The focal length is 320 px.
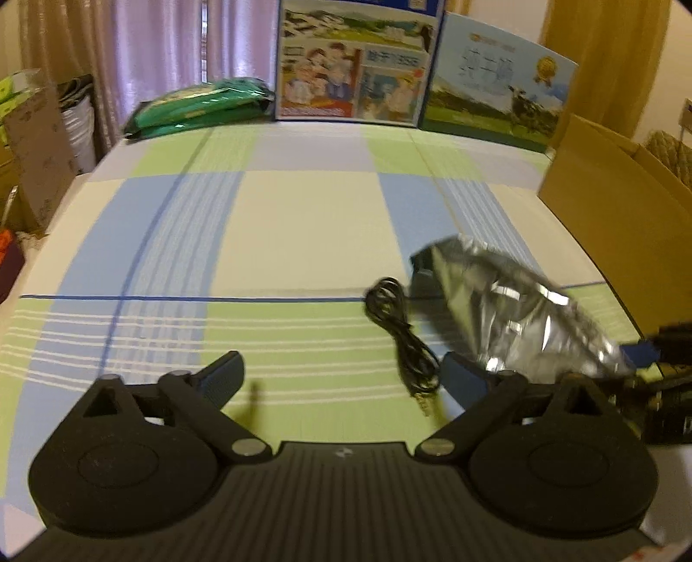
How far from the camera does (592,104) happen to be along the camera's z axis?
556mm

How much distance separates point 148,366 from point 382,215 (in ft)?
0.758

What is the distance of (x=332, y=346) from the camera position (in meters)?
0.200

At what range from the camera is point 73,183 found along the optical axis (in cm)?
84.0

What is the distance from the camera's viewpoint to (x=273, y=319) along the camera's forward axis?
209 millimetres

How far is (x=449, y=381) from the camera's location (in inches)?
4.88

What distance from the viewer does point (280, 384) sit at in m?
0.178

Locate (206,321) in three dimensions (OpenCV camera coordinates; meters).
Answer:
(-0.092, 0.030, 0.199)

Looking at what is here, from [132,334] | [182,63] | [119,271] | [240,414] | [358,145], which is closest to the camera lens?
[240,414]

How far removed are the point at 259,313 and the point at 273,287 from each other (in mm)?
24

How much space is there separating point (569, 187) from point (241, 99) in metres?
0.443

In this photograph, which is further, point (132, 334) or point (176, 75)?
point (176, 75)

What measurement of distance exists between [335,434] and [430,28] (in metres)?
0.479

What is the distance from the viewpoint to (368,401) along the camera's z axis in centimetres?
17.8

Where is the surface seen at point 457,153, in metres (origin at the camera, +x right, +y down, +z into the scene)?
(0.163, -0.178, 0.422)

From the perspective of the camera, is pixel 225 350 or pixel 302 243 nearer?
pixel 225 350

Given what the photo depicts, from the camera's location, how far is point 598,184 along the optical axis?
270mm
